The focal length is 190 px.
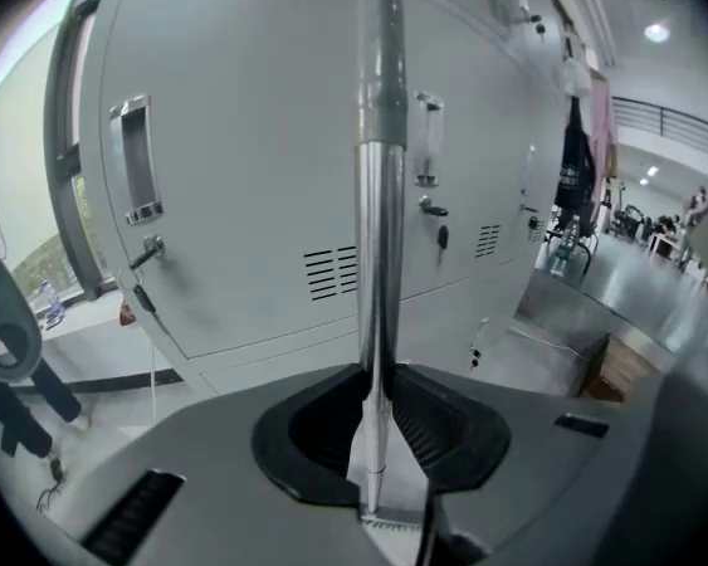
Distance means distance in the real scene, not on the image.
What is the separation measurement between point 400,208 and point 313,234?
0.423ft

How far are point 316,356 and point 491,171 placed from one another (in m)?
0.399

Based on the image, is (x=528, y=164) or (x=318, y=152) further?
(x=528, y=164)

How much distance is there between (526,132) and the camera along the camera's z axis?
0.681ft

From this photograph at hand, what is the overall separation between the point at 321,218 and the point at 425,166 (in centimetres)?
13.7

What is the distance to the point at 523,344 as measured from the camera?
679 millimetres

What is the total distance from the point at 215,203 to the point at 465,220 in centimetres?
31.8

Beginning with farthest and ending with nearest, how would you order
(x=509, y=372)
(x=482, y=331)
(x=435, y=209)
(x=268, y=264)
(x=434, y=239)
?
(x=509, y=372), (x=482, y=331), (x=434, y=239), (x=435, y=209), (x=268, y=264)

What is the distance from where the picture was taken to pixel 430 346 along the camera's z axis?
40.5 centimetres

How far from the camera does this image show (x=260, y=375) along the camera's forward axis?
261 mm

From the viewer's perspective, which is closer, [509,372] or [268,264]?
[268,264]

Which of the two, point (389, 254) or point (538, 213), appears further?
point (538, 213)

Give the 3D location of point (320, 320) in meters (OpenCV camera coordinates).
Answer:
(-0.045, 0.049, 0.250)

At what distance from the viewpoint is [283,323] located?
23.2 centimetres

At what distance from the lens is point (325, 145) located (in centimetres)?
15.1

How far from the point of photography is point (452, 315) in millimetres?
372

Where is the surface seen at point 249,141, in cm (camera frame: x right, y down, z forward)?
(-9.0, -11.7, 12.8)

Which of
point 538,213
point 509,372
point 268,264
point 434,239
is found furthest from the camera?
point 509,372

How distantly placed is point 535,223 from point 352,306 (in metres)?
0.499

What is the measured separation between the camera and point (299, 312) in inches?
9.14

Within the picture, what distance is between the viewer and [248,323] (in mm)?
213

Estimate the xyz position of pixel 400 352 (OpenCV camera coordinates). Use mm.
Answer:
(92, 142, 364)
